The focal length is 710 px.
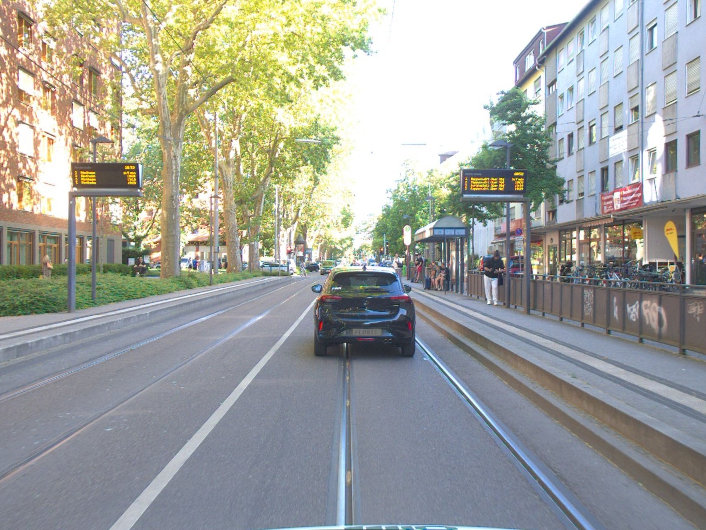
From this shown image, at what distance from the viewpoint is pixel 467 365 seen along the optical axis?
10.7 metres

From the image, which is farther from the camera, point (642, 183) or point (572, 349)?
point (642, 183)

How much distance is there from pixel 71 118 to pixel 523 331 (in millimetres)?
44462

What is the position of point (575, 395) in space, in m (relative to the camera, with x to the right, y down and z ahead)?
(2.27, 1.27, 7.25)

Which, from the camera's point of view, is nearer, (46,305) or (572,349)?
(572,349)

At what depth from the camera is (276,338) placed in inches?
562

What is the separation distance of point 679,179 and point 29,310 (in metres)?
25.1

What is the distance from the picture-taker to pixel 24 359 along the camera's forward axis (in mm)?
10415

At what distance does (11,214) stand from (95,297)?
939 inches

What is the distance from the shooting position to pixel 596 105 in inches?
1557

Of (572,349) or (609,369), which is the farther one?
(572,349)

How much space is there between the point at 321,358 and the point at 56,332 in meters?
4.77

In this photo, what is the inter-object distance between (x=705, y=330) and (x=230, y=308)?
1712 cm

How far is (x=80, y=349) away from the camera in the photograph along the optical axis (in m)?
12.2

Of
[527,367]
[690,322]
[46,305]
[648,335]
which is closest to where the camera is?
[527,367]

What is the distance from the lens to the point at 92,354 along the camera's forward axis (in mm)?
12013

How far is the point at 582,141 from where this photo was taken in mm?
42065

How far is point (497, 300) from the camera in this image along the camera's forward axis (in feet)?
70.4

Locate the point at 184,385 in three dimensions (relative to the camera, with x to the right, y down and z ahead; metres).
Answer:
(-2.12, 1.44, 9.01)

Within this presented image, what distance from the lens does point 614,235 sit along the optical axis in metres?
37.0

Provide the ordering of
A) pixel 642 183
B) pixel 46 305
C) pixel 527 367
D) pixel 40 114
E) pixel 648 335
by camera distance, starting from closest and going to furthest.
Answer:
1. pixel 527 367
2. pixel 648 335
3. pixel 46 305
4. pixel 642 183
5. pixel 40 114

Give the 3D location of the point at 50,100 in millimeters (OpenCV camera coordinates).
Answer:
(-19415, -10046, 46047)

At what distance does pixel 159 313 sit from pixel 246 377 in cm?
925
